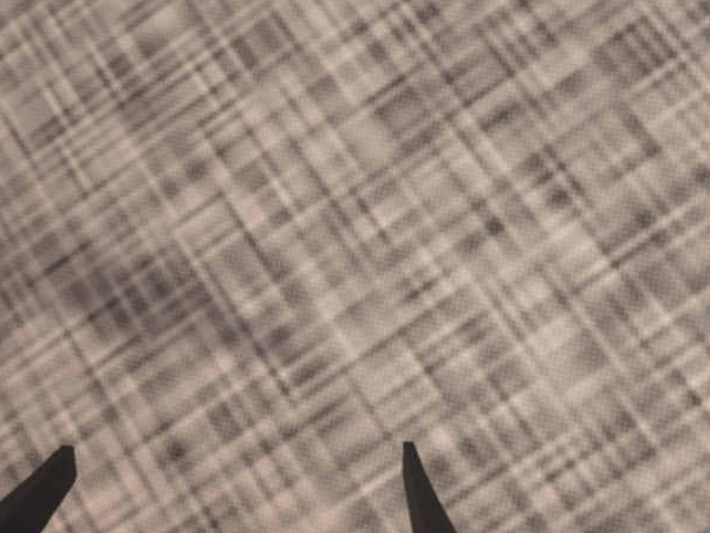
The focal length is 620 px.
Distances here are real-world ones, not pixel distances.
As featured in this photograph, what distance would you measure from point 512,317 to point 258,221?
97mm

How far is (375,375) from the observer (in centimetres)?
21.5

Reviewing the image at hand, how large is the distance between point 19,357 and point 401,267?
0.476 feet

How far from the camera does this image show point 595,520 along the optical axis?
0.665 feet

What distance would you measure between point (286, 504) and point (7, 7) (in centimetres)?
21.9

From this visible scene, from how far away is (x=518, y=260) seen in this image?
8.44 inches

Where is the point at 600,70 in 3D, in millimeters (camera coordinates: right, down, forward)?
(87, -69, 219)

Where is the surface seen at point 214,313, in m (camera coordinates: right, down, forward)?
(-0.051, 0.017, 0.223)

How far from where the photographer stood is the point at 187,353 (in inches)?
8.77

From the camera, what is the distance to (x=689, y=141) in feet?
0.699

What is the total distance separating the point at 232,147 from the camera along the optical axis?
230 millimetres

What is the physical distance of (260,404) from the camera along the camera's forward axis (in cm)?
21.8

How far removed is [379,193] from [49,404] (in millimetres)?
143

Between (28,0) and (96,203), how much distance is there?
3.47 inches

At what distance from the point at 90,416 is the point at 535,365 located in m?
0.160

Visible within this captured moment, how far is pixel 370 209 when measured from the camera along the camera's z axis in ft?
0.727

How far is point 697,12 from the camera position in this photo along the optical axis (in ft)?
0.714

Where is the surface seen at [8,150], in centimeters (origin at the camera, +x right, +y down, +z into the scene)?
(-13.3, -4.5, 23.9)
